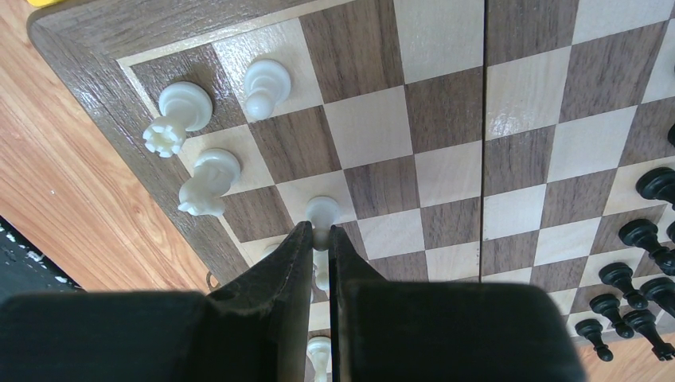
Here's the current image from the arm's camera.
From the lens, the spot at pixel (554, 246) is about 18 cm away.
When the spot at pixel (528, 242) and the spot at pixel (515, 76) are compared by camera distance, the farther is the spot at pixel (528, 242).
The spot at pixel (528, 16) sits 11 cm from the camera.
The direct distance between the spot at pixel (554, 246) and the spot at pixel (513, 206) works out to 4 cm.
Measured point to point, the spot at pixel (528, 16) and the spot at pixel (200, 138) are 12 cm apart.
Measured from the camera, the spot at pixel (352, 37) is 11 cm away.
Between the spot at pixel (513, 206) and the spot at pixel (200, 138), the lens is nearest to the spot at pixel (200, 138).
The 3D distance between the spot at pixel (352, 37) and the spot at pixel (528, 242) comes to 14 cm.
